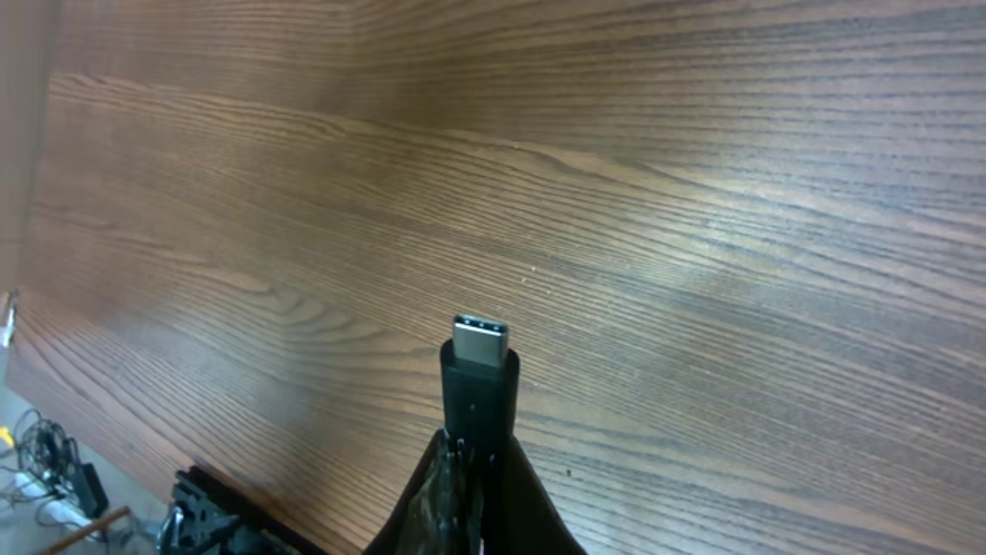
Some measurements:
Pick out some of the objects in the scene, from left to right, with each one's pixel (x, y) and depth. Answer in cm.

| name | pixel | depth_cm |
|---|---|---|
| black cable bundle | [43, 450] | 225.3 |
| black power adapter | [93, 500] | 201.0 |

